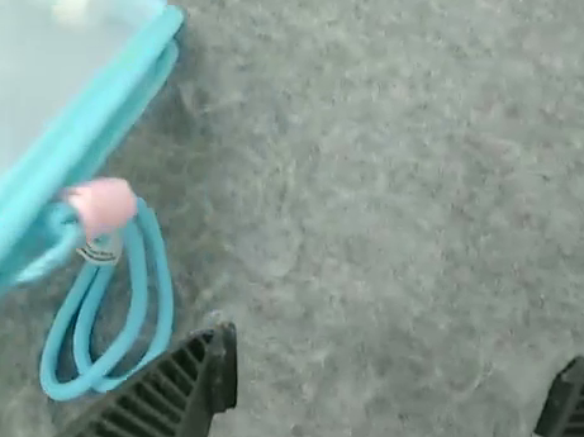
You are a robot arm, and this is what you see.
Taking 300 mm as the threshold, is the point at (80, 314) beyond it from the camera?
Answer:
No
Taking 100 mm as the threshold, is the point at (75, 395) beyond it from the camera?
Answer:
Yes
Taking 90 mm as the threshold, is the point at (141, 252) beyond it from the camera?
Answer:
Yes
